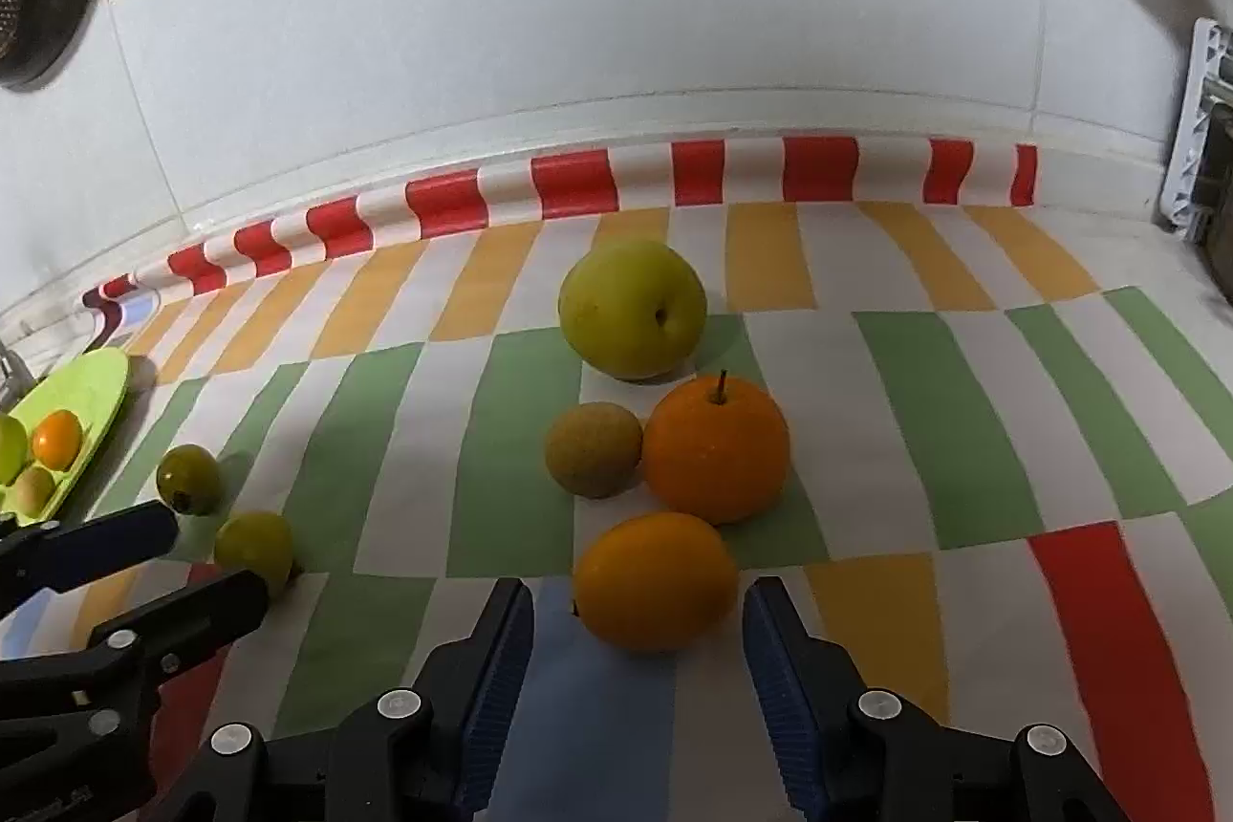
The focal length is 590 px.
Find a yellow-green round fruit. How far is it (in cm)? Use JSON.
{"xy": [594, 443], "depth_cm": 16.3}
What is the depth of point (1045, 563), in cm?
13.7
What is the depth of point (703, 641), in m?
0.139
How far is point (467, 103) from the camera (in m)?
0.288
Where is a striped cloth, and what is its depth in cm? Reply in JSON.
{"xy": [1035, 511], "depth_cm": 14.9}
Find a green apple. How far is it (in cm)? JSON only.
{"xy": [631, 300], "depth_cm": 18.3}
